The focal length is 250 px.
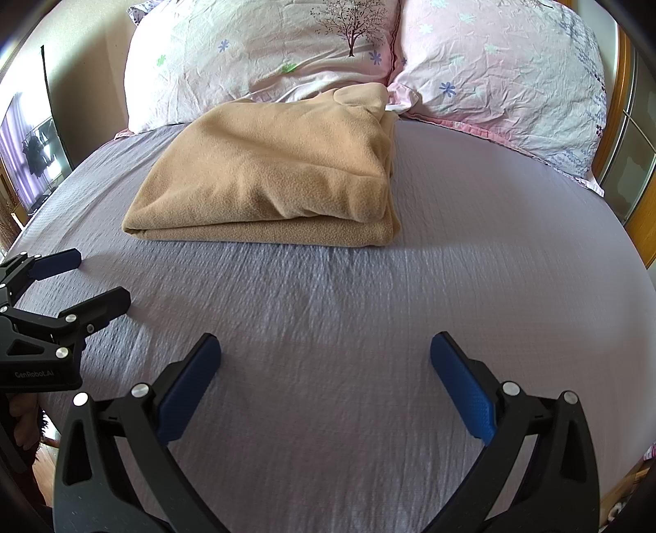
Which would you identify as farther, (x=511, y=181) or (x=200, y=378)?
(x=511, y=181)

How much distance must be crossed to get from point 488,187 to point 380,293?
164 millimetres

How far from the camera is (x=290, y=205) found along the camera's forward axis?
0.386 feet

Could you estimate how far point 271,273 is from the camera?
0.129 m

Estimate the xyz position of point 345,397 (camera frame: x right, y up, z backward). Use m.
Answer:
(0.008, -0.054, -0.094)

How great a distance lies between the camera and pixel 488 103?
0.793ft

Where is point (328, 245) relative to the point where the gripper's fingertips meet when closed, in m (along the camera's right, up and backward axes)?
(0.001, 0.048, -0.006)

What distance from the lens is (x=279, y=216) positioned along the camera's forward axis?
126 mm

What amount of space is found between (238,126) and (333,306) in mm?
146

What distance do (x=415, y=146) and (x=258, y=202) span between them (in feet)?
0.625

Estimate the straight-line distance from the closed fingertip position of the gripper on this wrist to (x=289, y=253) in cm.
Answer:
4.9

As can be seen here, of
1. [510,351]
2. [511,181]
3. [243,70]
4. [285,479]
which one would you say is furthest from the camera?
[243,70]

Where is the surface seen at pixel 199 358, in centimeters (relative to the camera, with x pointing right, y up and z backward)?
(-4.8, -3.5, -8.3)

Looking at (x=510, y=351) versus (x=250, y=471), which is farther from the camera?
(x=510, y=351)

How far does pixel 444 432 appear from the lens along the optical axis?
81 mm

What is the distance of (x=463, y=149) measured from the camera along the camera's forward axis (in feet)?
0.771

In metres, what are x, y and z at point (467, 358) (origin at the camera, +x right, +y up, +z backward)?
(0.054, -0.034, -0.079)

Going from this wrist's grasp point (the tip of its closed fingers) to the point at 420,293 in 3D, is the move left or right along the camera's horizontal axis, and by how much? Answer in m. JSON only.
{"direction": "right", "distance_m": 0.048}

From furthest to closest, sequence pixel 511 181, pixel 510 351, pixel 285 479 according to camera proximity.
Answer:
1. pixel 511 181
2. pixel 510 351
3. pixel 285 479

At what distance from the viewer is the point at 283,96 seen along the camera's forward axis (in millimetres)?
282

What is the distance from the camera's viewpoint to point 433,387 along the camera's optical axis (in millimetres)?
95

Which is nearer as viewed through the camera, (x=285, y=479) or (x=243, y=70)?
(x=285, y=479)

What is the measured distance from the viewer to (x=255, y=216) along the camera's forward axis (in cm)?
12.5

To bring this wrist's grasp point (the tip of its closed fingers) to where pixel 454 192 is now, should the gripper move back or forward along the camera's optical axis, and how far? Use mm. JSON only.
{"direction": "forward", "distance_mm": 46}

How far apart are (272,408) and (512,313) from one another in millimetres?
138

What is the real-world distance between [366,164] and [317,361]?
0.102 meters

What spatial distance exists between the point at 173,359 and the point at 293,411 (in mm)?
65
